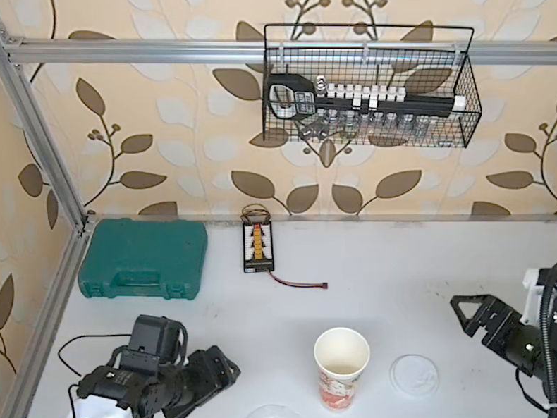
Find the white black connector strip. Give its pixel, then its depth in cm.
(344, 94), 83.0 cm
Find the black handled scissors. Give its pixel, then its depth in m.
(297, 83), 0.820 m
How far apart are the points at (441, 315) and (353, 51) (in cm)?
54.7
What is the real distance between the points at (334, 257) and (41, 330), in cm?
65.6
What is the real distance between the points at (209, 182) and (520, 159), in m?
0.70
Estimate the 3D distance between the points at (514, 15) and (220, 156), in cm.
62.5
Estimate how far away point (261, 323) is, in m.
1.13
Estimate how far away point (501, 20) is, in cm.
91.4
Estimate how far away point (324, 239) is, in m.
1.21
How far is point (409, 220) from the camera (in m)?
1.24
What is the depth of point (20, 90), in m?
1.00
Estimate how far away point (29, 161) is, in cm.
110.0
